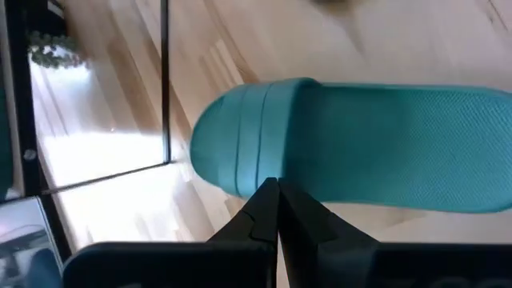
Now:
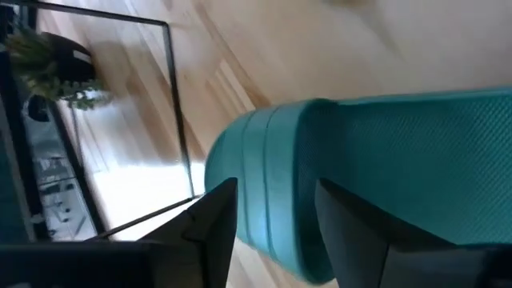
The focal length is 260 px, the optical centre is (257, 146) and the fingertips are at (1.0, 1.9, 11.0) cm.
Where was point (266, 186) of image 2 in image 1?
[259, 147]
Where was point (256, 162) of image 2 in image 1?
[252, 126]
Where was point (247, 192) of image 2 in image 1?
[239, 152]
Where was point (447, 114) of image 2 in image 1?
[396, 100]
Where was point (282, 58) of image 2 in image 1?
[274, 45]
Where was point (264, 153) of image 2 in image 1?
[261, 119]
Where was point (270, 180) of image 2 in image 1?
[264, 141]
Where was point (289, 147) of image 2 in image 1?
[284, 115]
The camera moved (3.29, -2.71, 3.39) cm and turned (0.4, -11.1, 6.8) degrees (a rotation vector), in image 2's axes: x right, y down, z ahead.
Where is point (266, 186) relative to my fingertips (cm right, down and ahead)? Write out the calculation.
Same point in image 1: (259, 147)
Lens distortion: small
Corrected for the turn = (259, 147) rotated by (-0.4, 11.1, -6.8) degrees = (310, 146)
Parallax in x = 310 - 266 = 44 px
Pixels from centre = 310 - 257 = 53 px
Depth = (focal length · move right - pixels from centre · move ahead) / parallax = (260 · 3.29 - 53 · 3.39) / 44 = (855.4 - 179.67) / 44 = 675.73 / 44 = 15.4 cm
Right of the camera = (x - centre x) · depth / focal length = (266 - 257) · 15.4 / 260 = 0.5 cm
Down from the camera = (y - centre y) · depth / focal length = (186 - 146) · 15.4 / 260 = 2.4 cm
Offset = (right, down, depth) - fingertips = (0.5, 2.4, 15.4) - (1.0, 1.9, 11.0) = (-0.5, 0.5, 4.4) cm
Between the fingers? no
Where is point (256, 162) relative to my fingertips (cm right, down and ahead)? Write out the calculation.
Same point in image 1: (252, 126)
Lens distortion: small
Corrected for the turn = (252, 126) rotated by (-0.4, 11.1, -6.8) degrees = (300, 125)
Parallax in x = 300 - 256 = 44 px
Pixels from centre = 300 - 257 = 43 px
Depth = (focal length · move right - pixels from centre · move ahead) / parallax = (260 · 3.29 - 43 · 3.39) / 44 = (855.4 - 145.77) / 44 = 709.63 / 44 = 16.1 cm
Right of the camera = (x - centre x) · depth / focal length = (256 - 257) · 16.1 / 260 = -0.1 cm
Down from the camera = (y - centre y) · depth / focal length = (162 - 146) · 16.1 / 260 = 1.0 cm
Offset = (right, down, depth) - fingertips = (-0.1, 1.0, 16.1) - (1.0, 1.9, 11.0) = (-1.1, -0.9, 5.1) cm
Between the fingers? no
